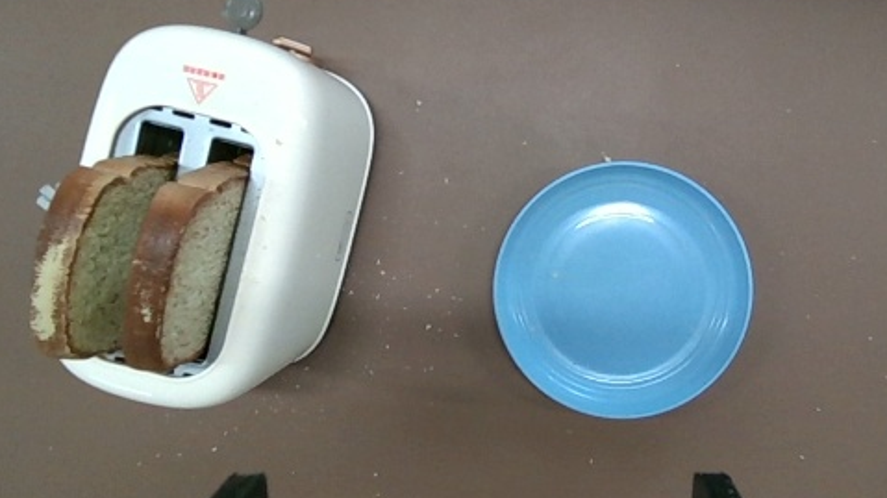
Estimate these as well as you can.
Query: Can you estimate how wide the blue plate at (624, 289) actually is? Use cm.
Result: Something like 19.8 cm.
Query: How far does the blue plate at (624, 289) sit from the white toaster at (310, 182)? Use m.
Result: approx 0.258 m
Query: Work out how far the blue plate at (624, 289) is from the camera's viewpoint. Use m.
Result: Depth: 0.561 m.
